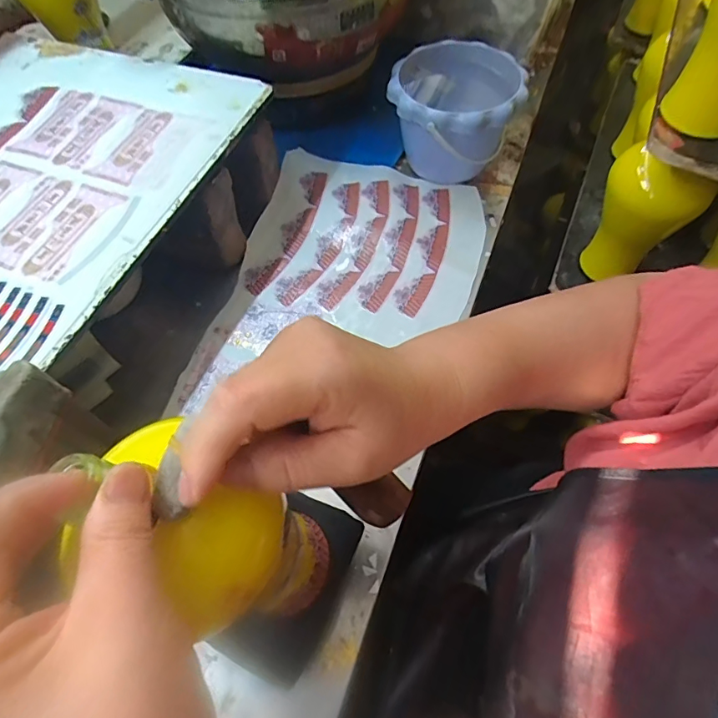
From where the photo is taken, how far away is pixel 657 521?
0.733 ft

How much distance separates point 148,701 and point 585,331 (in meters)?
0.290

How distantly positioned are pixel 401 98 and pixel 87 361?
447 millimetres

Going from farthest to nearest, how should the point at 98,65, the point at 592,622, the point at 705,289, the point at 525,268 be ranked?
the point at 525,268
the point at 98,65
the point at 705,289
the point at 592,622

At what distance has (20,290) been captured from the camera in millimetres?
401

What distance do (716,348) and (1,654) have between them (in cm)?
32.2

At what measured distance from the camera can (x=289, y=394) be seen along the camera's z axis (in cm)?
17.7

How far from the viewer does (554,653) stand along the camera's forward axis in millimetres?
238

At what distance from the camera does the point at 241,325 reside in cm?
53.4

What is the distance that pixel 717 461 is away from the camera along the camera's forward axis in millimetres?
222

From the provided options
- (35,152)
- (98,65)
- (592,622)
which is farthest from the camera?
(98,65)

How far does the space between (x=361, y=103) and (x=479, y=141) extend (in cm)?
19.8

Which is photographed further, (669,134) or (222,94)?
(222,94)

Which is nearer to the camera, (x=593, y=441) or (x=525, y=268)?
(x=593, y=441)

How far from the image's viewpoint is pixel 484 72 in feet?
2.013

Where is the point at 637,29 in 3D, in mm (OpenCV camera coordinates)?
(580, -686, 1011)

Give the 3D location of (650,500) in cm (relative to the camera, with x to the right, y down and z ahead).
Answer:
(14.2, 6.9, 23.6)

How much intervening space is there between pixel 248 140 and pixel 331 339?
407 millimetres

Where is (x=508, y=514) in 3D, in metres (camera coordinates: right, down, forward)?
(0.134, 0.139, 0.434)

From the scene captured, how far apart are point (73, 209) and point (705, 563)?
1.716 feet

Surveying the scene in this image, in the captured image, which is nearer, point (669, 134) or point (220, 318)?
point (669, 134)

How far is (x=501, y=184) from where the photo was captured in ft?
2.132

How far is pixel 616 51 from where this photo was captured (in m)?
1.045
